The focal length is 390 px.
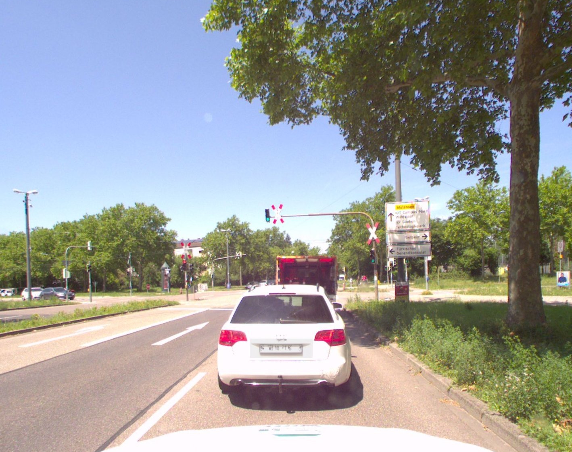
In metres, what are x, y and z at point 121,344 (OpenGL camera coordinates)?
(-4.07, -2.89, -9.32)

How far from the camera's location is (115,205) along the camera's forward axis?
231 feet

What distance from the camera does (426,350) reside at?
646 cm

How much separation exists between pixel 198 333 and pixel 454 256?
57.6m

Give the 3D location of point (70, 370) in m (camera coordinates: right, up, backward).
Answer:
(-3.71, -2.45, -6.45)

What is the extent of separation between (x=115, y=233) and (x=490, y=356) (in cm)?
7467

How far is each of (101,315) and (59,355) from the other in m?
9.34

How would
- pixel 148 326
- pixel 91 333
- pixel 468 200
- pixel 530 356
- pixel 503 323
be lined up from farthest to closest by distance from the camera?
pixel 468 200 → pixel 148 326 → pixel 91 333 → pixel 503 323 → pixel 530 356

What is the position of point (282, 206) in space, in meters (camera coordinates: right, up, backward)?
(-0.25, 1.12, -25.68)

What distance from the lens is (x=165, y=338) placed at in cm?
984

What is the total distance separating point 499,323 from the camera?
299 inches

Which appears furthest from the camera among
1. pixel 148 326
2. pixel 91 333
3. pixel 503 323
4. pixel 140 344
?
pixel 148 326

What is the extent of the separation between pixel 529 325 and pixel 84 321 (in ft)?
48.8

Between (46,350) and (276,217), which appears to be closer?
(46,350)

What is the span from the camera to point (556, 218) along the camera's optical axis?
157 ft

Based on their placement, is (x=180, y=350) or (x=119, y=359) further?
(x=180, y=350)

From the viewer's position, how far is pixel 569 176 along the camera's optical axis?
4948 centimetres

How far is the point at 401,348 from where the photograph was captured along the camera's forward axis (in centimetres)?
743

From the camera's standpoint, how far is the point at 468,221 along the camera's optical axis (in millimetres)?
49326

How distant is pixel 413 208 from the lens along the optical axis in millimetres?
18505

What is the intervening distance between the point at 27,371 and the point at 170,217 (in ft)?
226

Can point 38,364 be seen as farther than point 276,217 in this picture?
No

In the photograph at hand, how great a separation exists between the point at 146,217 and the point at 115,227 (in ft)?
20.5
